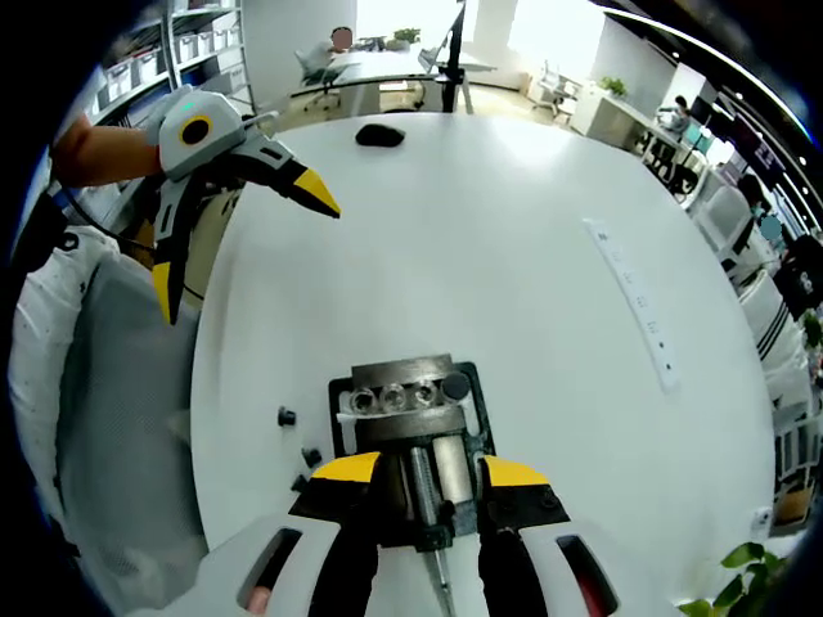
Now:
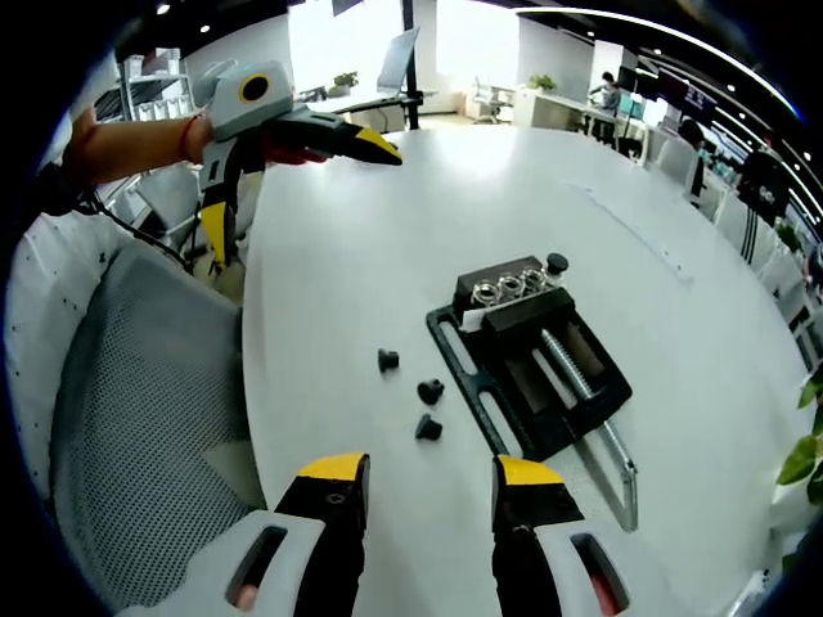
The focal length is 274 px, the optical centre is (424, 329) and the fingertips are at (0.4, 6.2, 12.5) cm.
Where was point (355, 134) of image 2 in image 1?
[295, 179]
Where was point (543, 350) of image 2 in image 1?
[407, 464]
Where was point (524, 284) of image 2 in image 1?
[407, 398]
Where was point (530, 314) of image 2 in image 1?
[401, 433]
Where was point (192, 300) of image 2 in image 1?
[158, 315]
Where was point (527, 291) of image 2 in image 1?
[410, 405]
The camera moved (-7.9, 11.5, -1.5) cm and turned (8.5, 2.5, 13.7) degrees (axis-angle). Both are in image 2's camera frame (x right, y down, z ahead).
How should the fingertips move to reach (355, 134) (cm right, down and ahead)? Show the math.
In image 1: (295, 179)
Lens distortion: too large to triangulate
Depth by eye: about 19.2 cm
Right of the camera: about -6.1 cm
Down from the camera: about -17.3 cm
Offset = (right, down, depth) - fingertips = (-6.1, -17.3, 19.2) - (0.4, 6.2, 12.5) = (-6.5, -23.5, 6.7) cm
Between the fingers? no
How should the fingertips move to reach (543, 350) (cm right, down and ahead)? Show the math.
In image 1: (407, 464)
Lens distortion: small
Corrected for the turn = (407, 464) rotated by (-8.5, -2.5, -13.7) degrees = (434, 520)
Shift in y = 520 - 350 = 170 px
Pixels from centre = 520 - 329 = 191 px
Depth = (focal length * move down - pixels from centre * move ahead) / shift = (274 * 11.5 - 191 * (-1.5)) / 170 = (3151 - (-286.5)) / 170 = 3437.5 / 170 = 20.2 cm
Right of the camera: about 9.4 cm
Down from the camera: about 1.7 cm
Offset = (right, down, depth) - fingertips = (9.4, 1.7, 20.2) - (0.4, 6.2, 12.5) = (9.0, -4.5, 7.7) cm
Between the fingers? no
